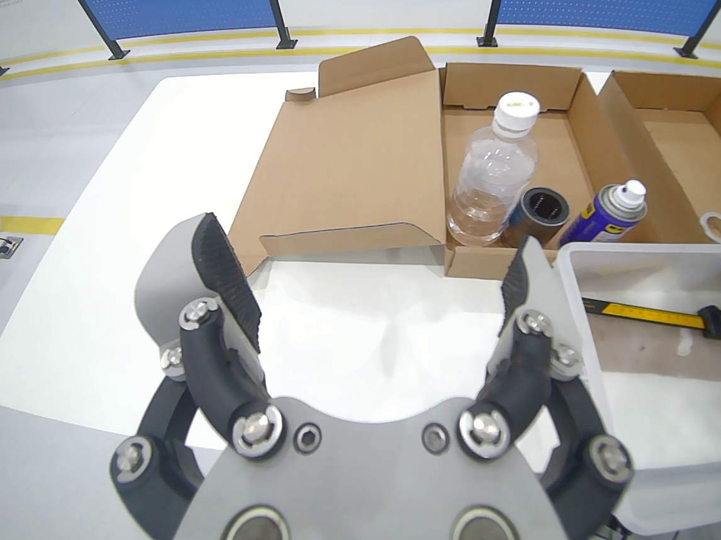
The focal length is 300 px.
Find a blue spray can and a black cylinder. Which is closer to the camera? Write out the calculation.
Blue spray can: pixel (607, 215), depth ≈ 27.8 cm
Black cylinder: pixel (542, 212), depth ≈ 32.4 cm
Depths: 27.8 < 32.4
Answer: blue spray can
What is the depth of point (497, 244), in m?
0.364
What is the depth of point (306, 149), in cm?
44.5
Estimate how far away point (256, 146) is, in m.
0.475
